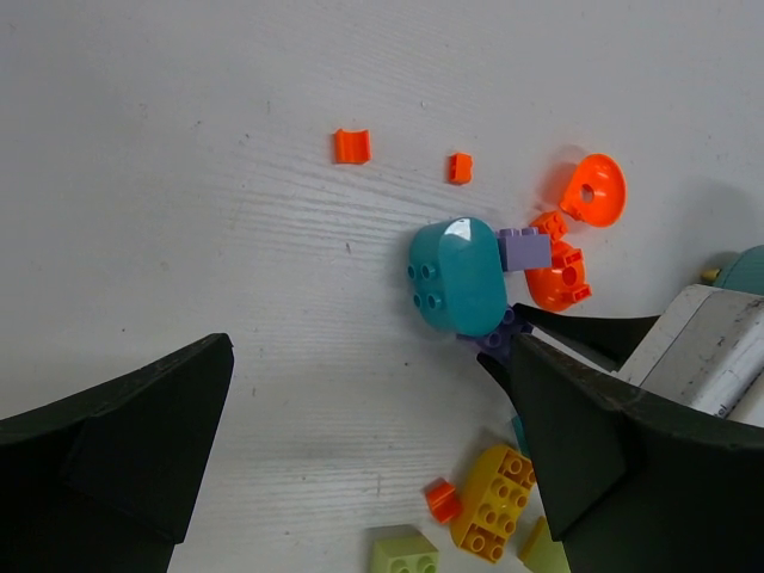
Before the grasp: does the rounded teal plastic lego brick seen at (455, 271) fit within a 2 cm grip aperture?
No
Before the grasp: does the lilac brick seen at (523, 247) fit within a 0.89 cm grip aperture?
No
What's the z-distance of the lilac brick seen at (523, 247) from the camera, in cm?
About 25.9 cm
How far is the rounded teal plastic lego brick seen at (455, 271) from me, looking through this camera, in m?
About 0.239 m
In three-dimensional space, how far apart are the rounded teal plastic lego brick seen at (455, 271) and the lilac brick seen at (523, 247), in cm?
About 4.7 cm
